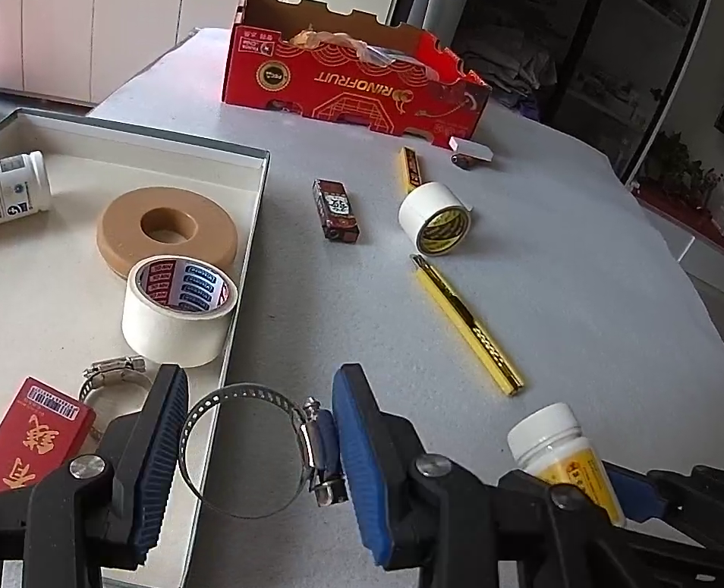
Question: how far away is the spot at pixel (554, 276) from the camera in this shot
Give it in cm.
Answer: around 39.8cm

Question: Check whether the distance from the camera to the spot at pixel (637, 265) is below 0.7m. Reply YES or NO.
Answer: YES

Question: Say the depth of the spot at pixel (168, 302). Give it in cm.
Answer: around 22.8cm

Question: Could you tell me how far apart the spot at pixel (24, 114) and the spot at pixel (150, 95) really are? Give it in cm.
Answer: around 16.0cm

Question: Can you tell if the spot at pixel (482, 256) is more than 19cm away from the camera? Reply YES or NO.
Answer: YES

